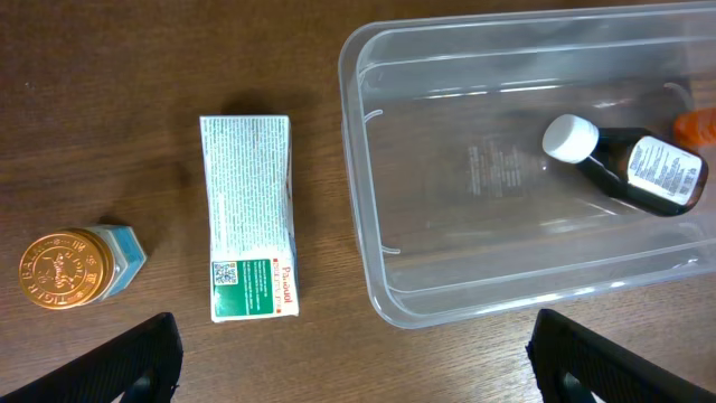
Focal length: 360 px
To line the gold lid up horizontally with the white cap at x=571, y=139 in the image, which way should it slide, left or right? Right
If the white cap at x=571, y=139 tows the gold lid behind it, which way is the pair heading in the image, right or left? Right
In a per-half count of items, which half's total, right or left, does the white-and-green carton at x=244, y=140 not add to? Right
